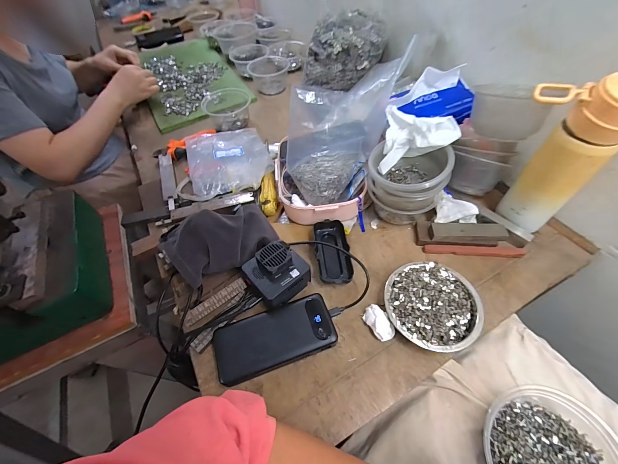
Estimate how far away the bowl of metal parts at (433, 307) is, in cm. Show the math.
Edges: (384, 307), (483, 307)
Physical size ≈ 13.5 cm
Size in the image = 483 − 384 = 99 px
Focal length ≈ 280 px
Depth = focal length × physical size / size in the image = 280 × 13.5 / 99 = 38.2 cm
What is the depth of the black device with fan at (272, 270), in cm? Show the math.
Edges: (256, 293), (302, 257)
Physical size ≈ 8.4 cm
Size in the image = √((302 − 256)² + (293 − 257)²) = 58 px
Depth = focal length × physical size / size in the image = 280 × 8.4 / 58 = 40.6 cm
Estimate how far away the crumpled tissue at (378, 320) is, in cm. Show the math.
Edges: (366, 307), (391, 339)
Physical size ≈ 5.4 cm
Size in the image = √((391 − 366)² + (339 − 307)²) = 41 px
Depth = focal length × physical size / size in the image = 280 × 5.4 / 41 = 36.9 cm
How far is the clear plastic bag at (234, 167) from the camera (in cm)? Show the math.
Edges: (188, 171), (270, 155)
Physical size ≈ 17.4 cm
Size in the image = √((270 − 188)² + (171 − 155)²) = 84 px
Depth = focal length × physical size / size in the image = 280 × 17.4 / 84 = 58.0 cm
